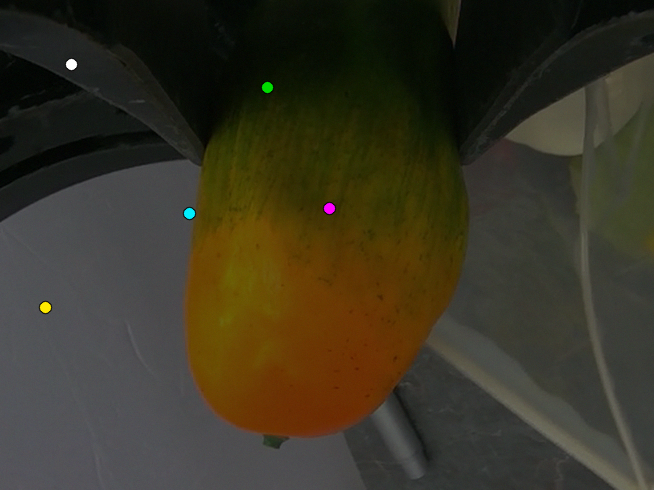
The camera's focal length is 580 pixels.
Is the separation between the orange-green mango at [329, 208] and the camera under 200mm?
yes
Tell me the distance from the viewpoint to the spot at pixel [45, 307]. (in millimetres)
Close to 528mm.
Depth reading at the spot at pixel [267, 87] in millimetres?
115mm, roughly.
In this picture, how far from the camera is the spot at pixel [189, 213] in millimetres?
Depth: 622mm.
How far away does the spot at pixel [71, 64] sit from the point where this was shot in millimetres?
It's roughly 84mm from the lens.
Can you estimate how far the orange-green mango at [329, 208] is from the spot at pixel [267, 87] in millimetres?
That's roughly 29mm.
